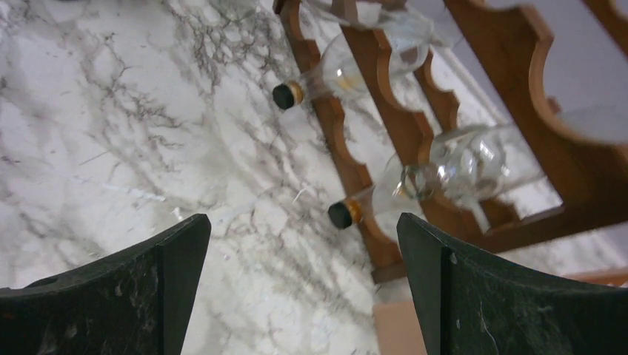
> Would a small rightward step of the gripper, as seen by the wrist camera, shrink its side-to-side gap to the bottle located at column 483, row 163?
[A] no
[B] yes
B
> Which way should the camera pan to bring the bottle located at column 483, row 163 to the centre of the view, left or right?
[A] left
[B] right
B
